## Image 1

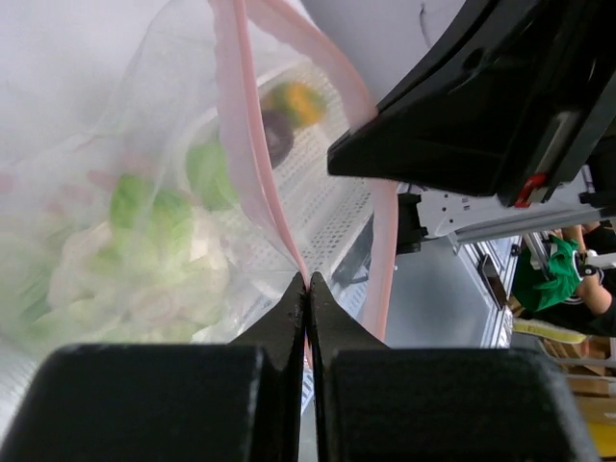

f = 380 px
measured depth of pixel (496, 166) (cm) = 17.3
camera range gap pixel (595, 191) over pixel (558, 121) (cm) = 27.1
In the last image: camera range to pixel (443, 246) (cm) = 85.0
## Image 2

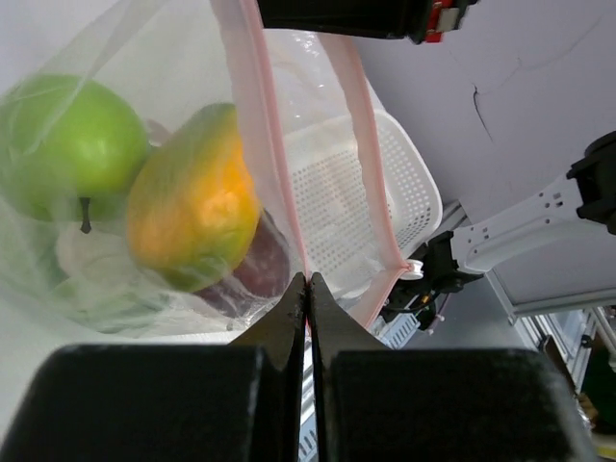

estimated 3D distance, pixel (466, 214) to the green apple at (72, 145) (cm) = 83.3
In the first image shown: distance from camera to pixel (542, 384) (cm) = 3.3
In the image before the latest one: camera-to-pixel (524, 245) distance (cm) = 123.3
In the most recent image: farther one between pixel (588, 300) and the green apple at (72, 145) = pixel (588, 300)
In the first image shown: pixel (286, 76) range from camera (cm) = 54.5
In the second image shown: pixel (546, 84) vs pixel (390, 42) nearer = pixel (546, 84)
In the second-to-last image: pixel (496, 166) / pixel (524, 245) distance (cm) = 122.9
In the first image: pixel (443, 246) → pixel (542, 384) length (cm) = 86.3
